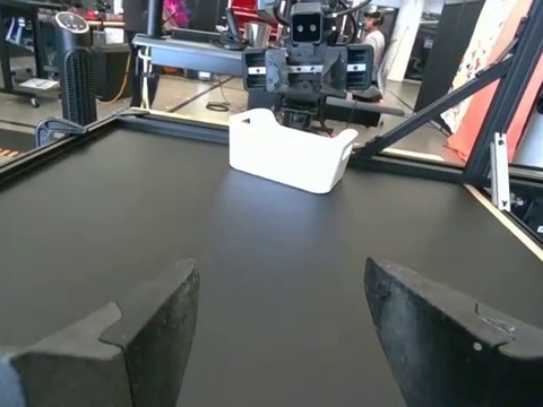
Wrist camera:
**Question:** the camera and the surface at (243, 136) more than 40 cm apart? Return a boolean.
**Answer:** True

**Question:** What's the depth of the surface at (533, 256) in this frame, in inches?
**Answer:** Approx. 20.0 in

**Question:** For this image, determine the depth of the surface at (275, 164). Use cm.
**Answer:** Approx. 59.3 cm

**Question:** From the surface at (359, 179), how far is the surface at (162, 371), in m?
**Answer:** Approx. 0.638 m

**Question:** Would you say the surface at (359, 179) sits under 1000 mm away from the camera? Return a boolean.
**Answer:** True

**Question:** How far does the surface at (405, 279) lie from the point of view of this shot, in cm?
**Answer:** Approx. 8.7 cm

